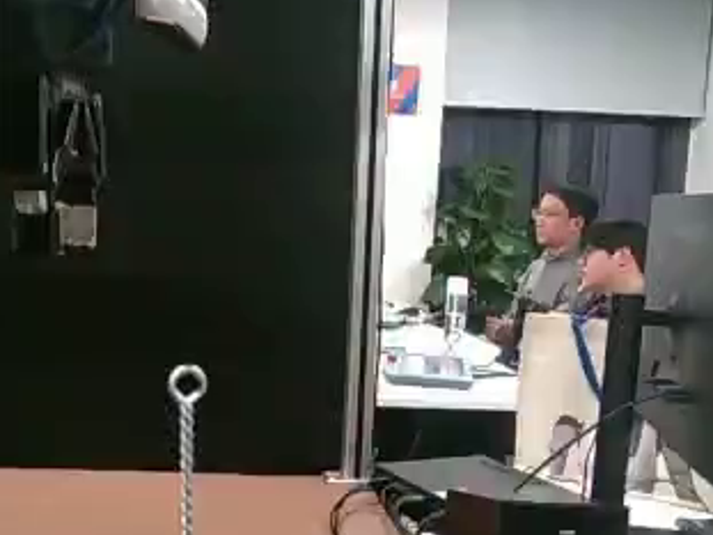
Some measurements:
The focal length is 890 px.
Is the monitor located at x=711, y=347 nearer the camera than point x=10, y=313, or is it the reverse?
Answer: The monitor located at x=711, y=347 is nearer.
